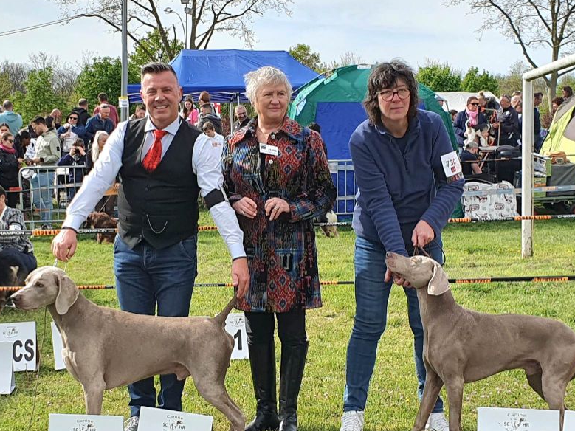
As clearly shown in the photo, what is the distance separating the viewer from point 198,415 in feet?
10.4

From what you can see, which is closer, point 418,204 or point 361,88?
point 418,204

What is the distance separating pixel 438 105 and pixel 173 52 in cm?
1893

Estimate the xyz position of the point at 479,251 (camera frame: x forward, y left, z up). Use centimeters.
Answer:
(880, -244, -46)

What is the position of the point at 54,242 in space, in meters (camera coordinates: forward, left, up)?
(3.12, 1.02, -0.12)

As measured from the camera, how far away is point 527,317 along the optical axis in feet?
11.3

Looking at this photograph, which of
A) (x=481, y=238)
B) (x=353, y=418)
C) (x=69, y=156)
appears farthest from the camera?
(x=69, y=156)

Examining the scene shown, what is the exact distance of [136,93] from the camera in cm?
1905

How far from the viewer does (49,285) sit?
127 inches

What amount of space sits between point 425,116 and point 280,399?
67.5 inches

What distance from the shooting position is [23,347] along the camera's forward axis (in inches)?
204

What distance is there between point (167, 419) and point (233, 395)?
123 cm

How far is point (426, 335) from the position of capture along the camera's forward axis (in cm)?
347

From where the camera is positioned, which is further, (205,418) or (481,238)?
(481,238)

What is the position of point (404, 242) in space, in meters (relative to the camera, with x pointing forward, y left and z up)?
(3.67, -0.62, -0.14)

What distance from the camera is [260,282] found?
366 cm

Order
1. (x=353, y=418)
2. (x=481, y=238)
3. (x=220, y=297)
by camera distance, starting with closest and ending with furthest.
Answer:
(x=353, y=418), (x=220, y=297), (x=481, y=238)

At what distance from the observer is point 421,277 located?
3384 mm

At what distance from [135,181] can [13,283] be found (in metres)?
4.25

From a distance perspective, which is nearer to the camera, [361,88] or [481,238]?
[481,238]

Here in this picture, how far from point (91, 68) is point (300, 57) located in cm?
1508

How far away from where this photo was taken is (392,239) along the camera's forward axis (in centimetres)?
348

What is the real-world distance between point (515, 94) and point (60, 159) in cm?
924
